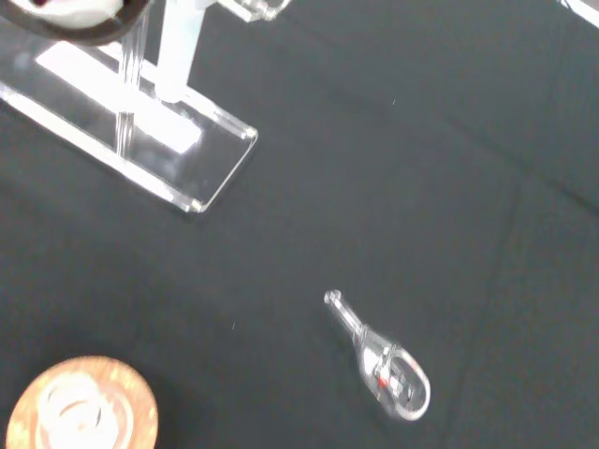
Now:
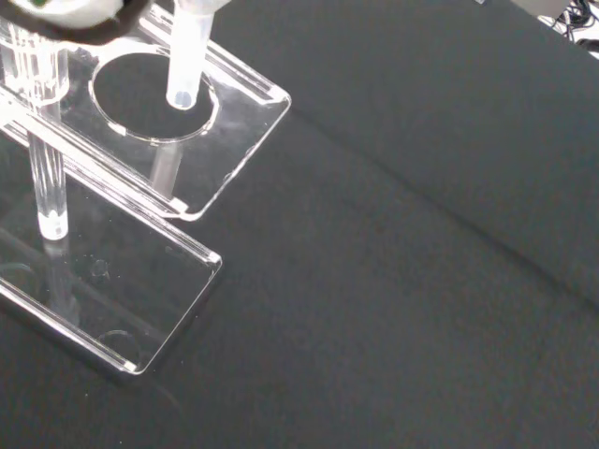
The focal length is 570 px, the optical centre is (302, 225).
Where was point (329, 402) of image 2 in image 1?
[349, 239]
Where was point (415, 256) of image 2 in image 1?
[411, 140]
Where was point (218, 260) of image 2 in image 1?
[254, 135]
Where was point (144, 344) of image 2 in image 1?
[203, 192]
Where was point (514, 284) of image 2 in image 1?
[493, 163]
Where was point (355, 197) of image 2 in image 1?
[359, 95]
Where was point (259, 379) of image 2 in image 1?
[294, 221]
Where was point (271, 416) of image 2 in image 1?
[305, 246]
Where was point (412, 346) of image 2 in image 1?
[412, 204]
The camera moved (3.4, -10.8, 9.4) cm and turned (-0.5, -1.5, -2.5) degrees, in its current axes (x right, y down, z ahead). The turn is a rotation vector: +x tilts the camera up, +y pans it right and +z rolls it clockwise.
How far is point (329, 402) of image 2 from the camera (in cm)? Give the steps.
Same point in image 1: (349, 239)
Lens distortion: small
With the camera's turn undone = (349, 239) rotated by (0.5, 1.5, 2.5) degrees = (363, 236)
Shift in y = 236 - 402 = -166 px
Pixels from centre = 236 - 225 = 11 px
Depth = (focal length × move down - pixels from centre × move ahead) / shift = (570 × (-10.8) - 11 × 9.4) / (-166) = (-6156 - 103.4) / (-166) = -6259.4 / (-166) = 37.7 cm
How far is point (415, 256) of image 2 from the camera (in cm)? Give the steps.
Same point in image 1: (411, 140)
Lens distortion: small
With the camera's turn undone = (411, 140) rotated by (0.5, 1.5, 2.5) degrees = (430, 140)
Shift in y = 140 - 256 = -116 px
Pixels from centre = 140 - 225 = -85 px
Depth = (focal length × move down - pixels from centre × move ahead) / shift = (570 × (-10.8) - (-85) × 9.4) / (-116) = (-6156 - (-799)) / (-116) = -5357 / (-116) = 46.2 cm
